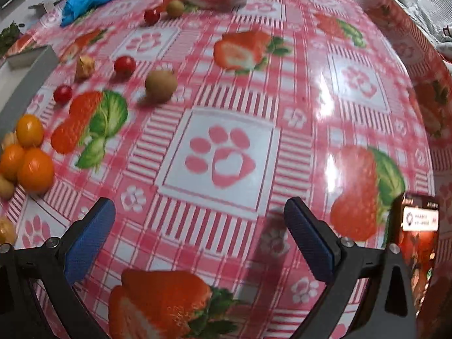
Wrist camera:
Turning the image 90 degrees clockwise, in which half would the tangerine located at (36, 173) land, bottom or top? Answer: top
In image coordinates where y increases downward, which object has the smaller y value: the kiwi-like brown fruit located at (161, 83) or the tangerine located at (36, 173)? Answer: the kiwi-like brown fruit
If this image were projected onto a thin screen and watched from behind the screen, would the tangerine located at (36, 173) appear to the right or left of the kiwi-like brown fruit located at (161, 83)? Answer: right
